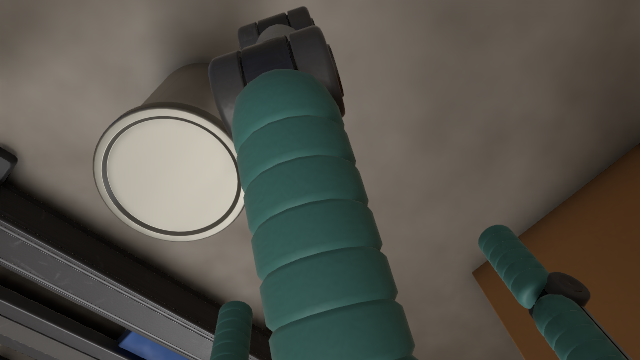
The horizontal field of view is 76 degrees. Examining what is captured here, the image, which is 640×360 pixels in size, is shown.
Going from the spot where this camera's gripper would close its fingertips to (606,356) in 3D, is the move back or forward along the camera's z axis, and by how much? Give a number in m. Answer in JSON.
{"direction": "back", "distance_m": 0.052}

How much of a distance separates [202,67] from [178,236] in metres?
0.129

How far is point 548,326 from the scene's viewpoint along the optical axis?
0.139m

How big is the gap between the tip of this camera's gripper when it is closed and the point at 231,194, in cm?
8.6

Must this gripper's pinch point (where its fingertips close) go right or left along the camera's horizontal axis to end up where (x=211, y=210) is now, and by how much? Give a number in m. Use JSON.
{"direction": "left", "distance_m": 0.073}

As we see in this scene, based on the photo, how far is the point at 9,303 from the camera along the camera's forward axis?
1.229 ft

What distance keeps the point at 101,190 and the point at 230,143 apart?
7.7 centimetres

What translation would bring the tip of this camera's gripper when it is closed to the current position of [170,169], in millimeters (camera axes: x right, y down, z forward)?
(-92, -20, 51)

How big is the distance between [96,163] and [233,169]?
7.2cm

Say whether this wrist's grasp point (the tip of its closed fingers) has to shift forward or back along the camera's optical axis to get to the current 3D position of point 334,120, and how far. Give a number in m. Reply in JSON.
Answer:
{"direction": "back", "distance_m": 0.120}

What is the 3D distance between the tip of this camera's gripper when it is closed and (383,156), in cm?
19.8

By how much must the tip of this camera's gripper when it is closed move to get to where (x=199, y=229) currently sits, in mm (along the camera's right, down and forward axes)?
(-81, 16, 70)

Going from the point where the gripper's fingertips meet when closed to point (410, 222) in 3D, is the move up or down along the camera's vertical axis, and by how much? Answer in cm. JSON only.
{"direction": "down", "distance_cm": 2.7}

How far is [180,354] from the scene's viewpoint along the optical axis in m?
0.402

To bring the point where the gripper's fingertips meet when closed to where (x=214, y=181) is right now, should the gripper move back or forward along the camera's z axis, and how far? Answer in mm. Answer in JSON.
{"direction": "forward", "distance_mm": 57}

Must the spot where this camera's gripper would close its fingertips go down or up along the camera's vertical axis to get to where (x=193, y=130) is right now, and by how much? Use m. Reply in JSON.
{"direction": "up", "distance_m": 0.040}

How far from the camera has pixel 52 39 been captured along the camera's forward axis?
300 mm

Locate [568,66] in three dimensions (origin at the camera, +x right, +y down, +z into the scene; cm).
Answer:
(20.5, -9.4, 34.0)

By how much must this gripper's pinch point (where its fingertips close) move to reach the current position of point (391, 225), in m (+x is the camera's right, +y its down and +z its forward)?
(0.060, 0.030, 0.224)

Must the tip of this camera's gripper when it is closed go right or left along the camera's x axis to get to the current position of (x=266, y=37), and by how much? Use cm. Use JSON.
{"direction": "left", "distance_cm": 2.0}
